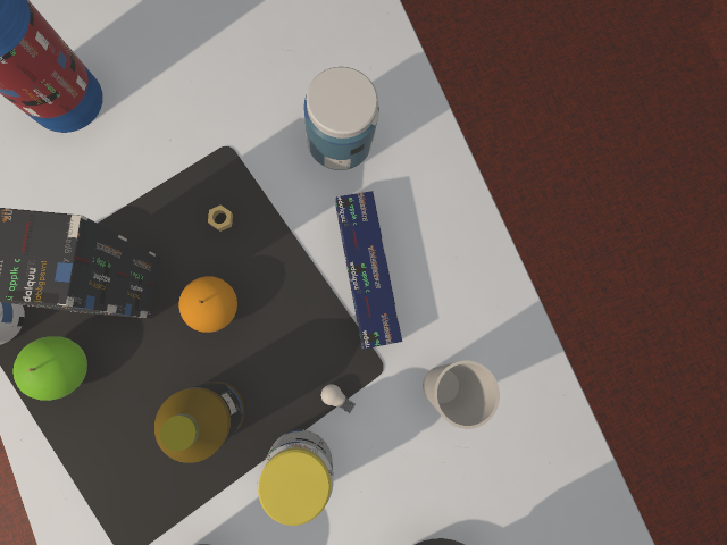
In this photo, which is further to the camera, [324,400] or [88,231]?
[324,400]

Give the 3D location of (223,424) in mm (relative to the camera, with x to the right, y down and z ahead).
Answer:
(-133, 144, 473)

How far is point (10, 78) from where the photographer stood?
489 millimetres

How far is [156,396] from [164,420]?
0.126 meters

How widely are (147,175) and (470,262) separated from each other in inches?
16.22

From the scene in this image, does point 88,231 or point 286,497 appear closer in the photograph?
point 88,231

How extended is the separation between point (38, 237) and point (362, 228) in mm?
317

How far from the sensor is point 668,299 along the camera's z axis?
142.2 cm

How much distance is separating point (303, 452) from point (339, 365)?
5.30 inches

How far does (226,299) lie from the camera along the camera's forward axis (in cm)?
54.5

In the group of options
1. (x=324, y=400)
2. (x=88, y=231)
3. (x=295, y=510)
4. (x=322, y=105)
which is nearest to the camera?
(x=88, y=231)

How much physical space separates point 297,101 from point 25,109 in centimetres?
30.3

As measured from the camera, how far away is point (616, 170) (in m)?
1.466

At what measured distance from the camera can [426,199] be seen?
2.073 feet

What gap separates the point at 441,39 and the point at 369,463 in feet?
4.284

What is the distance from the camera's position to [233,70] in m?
0.637

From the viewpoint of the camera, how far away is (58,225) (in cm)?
39.9

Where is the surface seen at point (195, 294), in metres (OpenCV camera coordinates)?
(-0.179, 0.024, 0.535)

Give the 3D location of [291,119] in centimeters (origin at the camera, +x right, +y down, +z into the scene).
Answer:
(-9.1, -19.4, 63.3)

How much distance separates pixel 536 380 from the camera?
60.9 centimetres

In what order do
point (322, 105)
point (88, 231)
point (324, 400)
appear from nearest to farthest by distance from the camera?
1. point (88, 231)
2. point (322, 105)
3. point (324, 400)

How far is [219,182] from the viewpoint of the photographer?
61.3 cm
